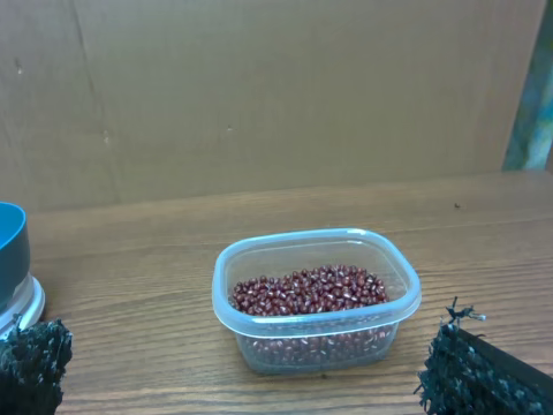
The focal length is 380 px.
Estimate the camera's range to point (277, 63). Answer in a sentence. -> It's 54.5 centimeters away.
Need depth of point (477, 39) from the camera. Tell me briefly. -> Maybe 56.5 centimeters.
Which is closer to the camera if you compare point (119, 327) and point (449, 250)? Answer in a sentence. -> Point (119, 327) is in front.
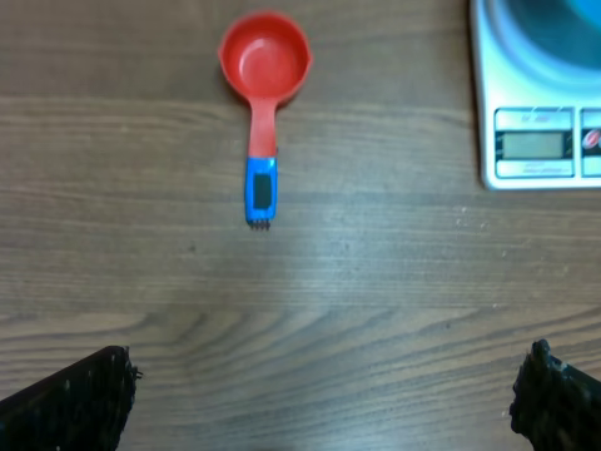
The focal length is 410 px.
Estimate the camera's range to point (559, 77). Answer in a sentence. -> It's 29.7 centimeters away.
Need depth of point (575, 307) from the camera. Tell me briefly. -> Maybe 31.2 centimeters.
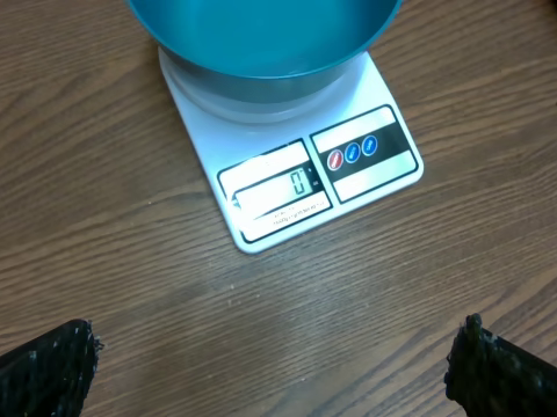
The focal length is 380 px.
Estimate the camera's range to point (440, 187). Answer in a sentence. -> It's 29.4 centimeters away.
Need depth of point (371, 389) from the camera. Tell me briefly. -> Maybe 25.9 centimeters.
